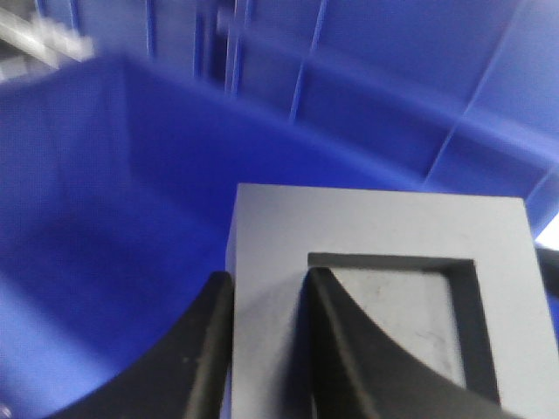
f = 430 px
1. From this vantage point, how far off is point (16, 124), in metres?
About 0.382 metres from the camera.
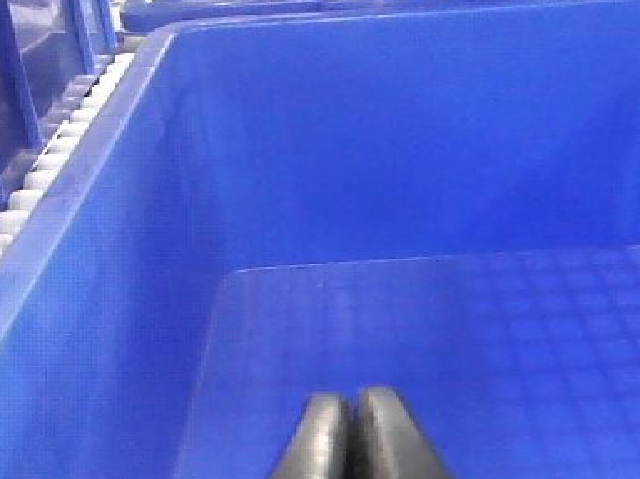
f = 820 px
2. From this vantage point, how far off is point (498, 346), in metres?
About 0.442 metres from the camera.
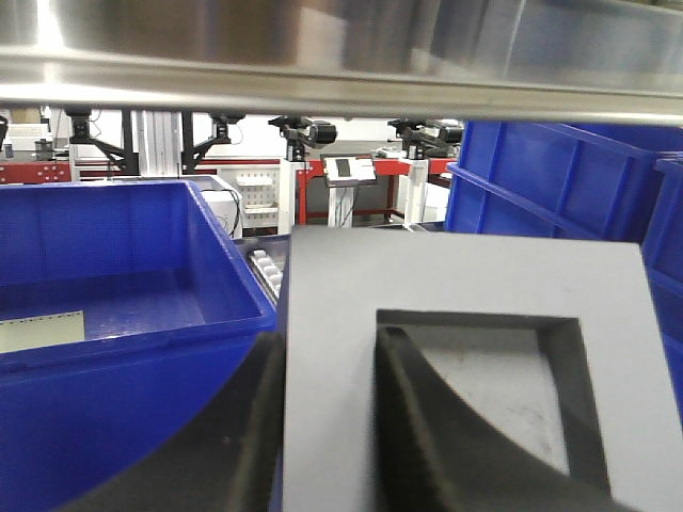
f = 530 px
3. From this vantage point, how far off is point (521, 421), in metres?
About 0.135 metres from the camera.
